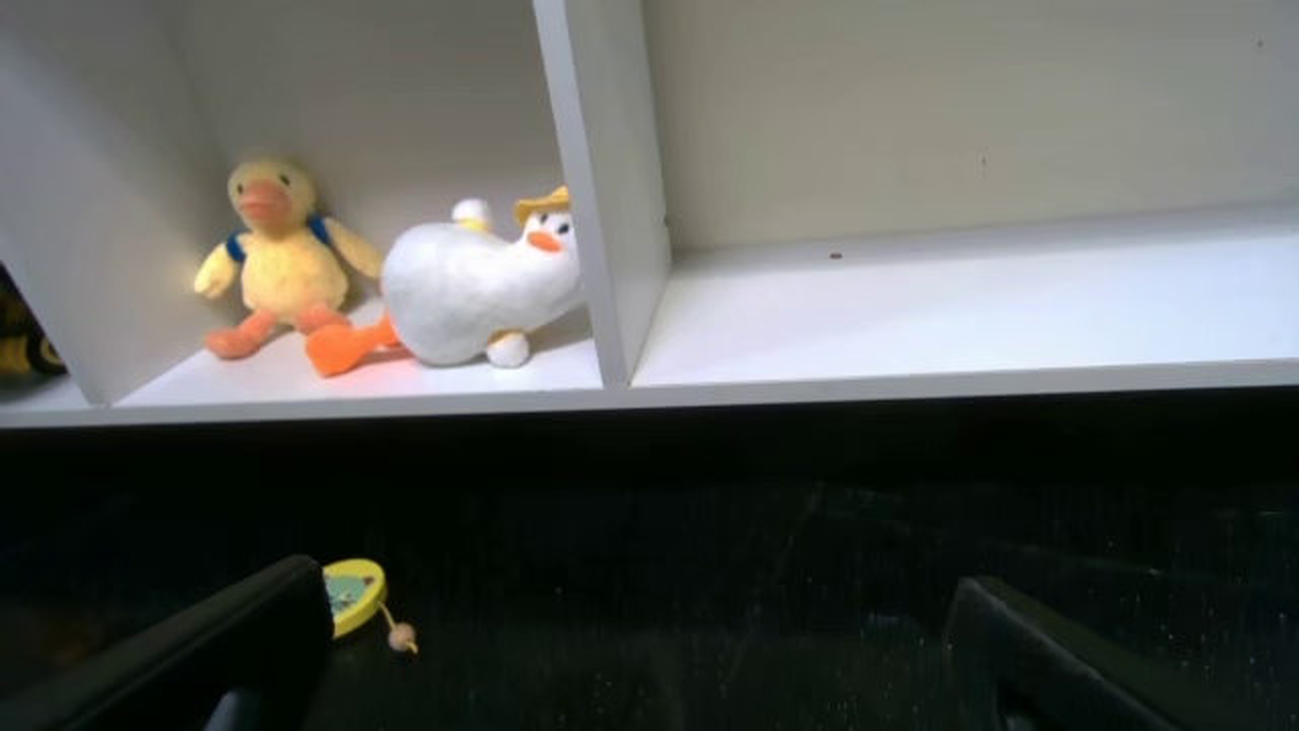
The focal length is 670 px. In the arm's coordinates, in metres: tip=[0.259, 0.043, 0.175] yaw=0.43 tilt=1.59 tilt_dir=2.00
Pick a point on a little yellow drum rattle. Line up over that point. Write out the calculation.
Little yellow drum rattle: pixel (354, 577)
Where the gripper would land: below the image
Gap right in the image ≈ -0.181 m
Gap up in the image ≈ 0.179 m
Image right, in the arm's axes = (cos(yaw), sin(yaw)) = (cos(0.43), sin(0.43)) = (0.909, 0.417)
Image up, in the arm's axes = (-sin(yaw), cos(yaw)) = (-0.417, 0.909)
Move = gap right × image right + gap up × image up = -0.181 × (0.909, 0.417) + 0.179 × (-0.417, 0.909) = (-0.239, 0.087) m
Goal = tip + move = (0.259, 0.043) + (-0.239, 0.087) = (0.020, 0.130) m
Length of the move = √((-0.239)² + 0.087²) = 0.254 m
Lined up to begin with (within 0.02 m)? 0.254 ≥ 0.02, so no
